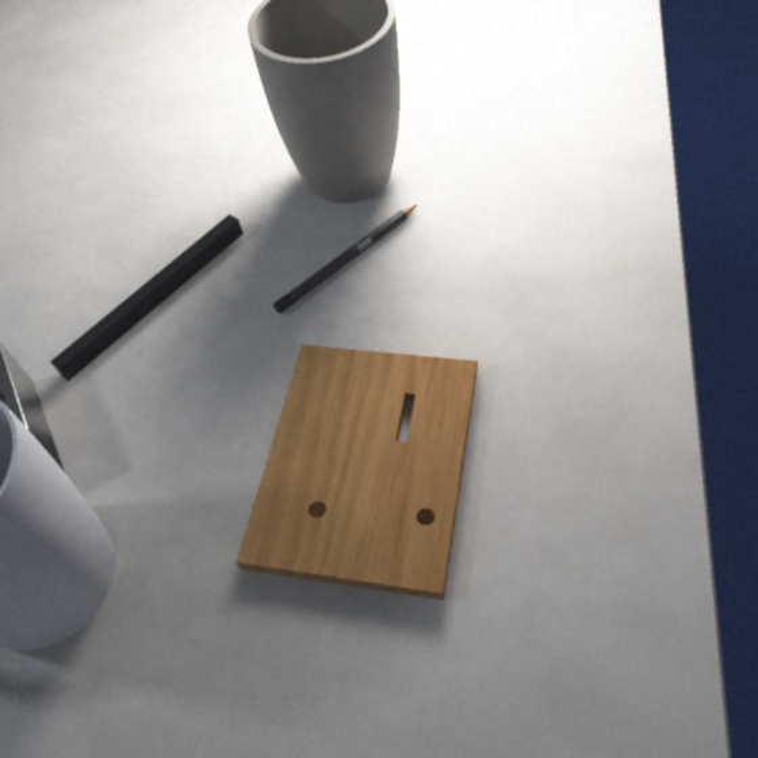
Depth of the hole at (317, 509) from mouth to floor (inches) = 0.2 in
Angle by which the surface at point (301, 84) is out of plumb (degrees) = 1°
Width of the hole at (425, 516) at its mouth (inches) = 0.4 in
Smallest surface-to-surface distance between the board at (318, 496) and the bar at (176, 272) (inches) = 4.5 in
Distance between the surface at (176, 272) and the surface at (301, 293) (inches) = 3.6 in
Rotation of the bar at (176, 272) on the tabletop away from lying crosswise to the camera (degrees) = 49°
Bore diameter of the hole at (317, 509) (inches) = 0.4 in
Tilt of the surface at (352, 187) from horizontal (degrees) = 76°
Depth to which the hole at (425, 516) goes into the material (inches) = 0.3 in
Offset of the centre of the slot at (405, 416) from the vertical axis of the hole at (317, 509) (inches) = 3.0 in
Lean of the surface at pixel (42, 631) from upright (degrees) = 5°
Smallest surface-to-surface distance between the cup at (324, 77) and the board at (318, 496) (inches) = 5.3 in
